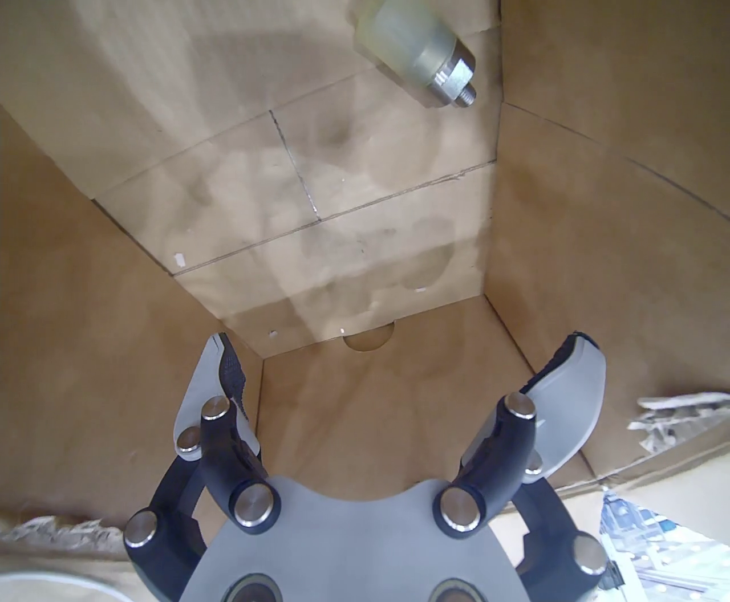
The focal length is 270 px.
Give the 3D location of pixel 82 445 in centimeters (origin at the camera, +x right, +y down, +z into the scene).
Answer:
(-12.0, 6.0, 11.0)

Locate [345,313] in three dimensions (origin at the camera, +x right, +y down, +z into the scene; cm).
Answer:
(-1.4, 1.1, 24.3)

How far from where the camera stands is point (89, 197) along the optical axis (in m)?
0.143

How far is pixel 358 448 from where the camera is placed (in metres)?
0.197

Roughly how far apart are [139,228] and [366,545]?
0.650 ft

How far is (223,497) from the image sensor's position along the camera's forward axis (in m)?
0.061

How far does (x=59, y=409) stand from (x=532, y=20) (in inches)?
9.55

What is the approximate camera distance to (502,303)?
21.3 centimetres

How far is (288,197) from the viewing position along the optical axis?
159 mm

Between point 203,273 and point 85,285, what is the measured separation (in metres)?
0.068

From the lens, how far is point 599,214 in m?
0.096

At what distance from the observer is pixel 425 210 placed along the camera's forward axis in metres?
0.176

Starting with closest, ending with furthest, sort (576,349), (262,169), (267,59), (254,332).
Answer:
(576,349), (267,59), (262,169), (254,332)

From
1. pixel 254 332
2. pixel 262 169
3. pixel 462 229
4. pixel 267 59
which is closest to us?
pixel 267 59

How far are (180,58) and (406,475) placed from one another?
0.251 meters

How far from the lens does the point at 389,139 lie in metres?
0.142

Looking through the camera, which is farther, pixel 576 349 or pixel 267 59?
pixel 267 59

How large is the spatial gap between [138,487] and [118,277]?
0.364 feet

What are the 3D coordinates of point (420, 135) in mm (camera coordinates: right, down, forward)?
(32, -90, 143)

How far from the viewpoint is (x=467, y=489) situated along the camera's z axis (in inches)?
2.29

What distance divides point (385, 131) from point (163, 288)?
17.2 centimetres

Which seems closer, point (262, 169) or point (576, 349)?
point (576, 349)
